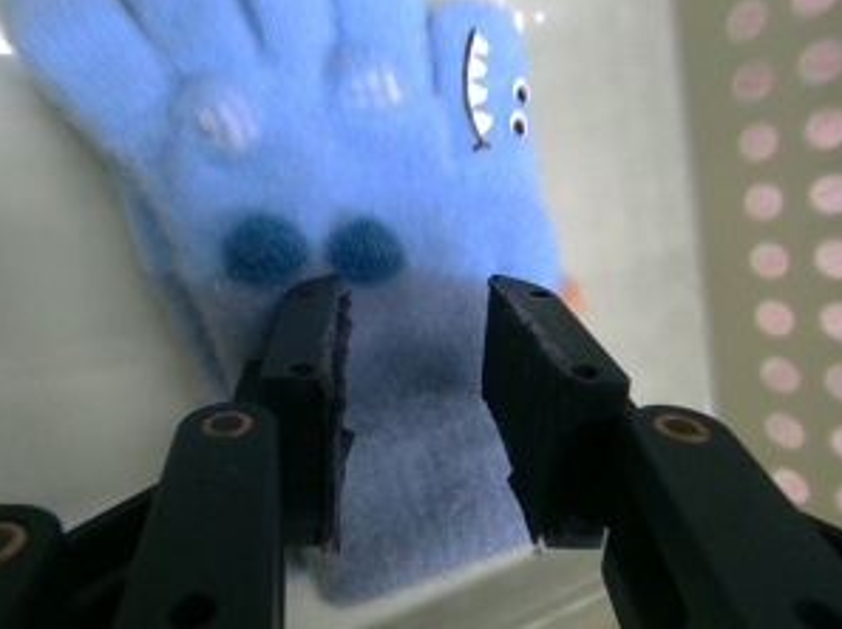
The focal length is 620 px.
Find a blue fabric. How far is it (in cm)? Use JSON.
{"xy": [299, 109], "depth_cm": 10.9}
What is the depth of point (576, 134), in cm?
15.9
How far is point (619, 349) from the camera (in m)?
0.167
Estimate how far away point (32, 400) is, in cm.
11.4
